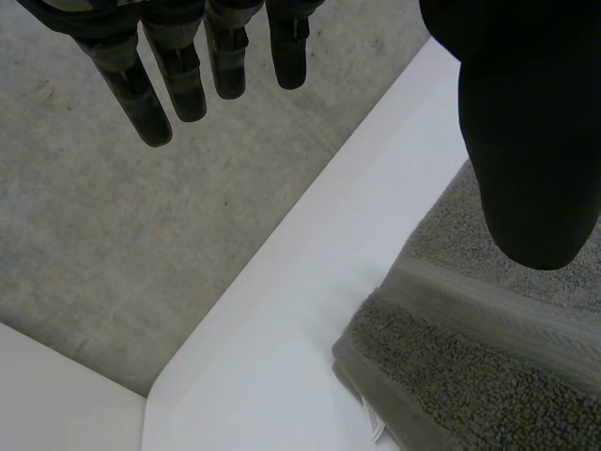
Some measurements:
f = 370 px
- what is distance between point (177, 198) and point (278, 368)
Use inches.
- That's roughly 14.7 in.
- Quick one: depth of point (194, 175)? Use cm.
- I'd say 63.0 cm.
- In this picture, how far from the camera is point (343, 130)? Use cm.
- Its depth is about 70.8 cm.
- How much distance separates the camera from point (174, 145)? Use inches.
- Roughly 24.1 in from the viewpoint.
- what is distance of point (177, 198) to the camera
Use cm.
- The depth is 62.7 cm.
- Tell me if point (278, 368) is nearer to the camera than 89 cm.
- Yep
